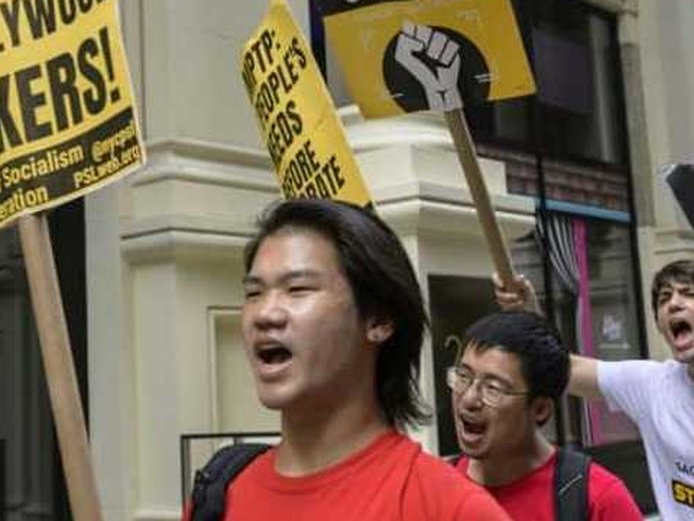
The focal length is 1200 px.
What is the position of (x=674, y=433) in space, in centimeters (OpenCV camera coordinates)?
(113, 59, 408)

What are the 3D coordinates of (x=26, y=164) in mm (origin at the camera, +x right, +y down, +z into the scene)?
(-616, -187, 2358)

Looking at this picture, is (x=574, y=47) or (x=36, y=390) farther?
(x=574, y=47)

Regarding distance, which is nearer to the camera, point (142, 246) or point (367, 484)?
point (367, 484)

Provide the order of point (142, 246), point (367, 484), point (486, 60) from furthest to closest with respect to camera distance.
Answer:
point (142, 246) > point (486, 60) > point (367, 484)

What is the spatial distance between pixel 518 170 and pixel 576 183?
1.02 meters

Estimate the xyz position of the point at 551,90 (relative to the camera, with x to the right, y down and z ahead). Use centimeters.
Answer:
(208, -173, 1204)

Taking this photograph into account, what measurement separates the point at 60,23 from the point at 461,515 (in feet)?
4.20

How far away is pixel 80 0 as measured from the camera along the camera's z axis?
2.36 meters

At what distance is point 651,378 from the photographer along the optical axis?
4.28m

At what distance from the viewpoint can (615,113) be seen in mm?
12964

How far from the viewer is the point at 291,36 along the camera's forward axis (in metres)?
4.33

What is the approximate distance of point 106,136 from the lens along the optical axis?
7.56 ft

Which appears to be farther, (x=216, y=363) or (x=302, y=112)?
(x=216, y=363)

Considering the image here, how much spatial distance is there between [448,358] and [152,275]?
2.27 m

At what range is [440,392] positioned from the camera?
29.0ft

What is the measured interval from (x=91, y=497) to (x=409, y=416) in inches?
21.0

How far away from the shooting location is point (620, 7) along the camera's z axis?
42.6ft

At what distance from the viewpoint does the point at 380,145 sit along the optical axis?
7.92 meters

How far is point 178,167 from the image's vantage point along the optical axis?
24.5 ft

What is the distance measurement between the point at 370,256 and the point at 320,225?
100mm

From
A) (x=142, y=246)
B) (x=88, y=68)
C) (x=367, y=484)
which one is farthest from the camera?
(x=142, y=246)

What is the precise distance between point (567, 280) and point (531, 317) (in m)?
8.64
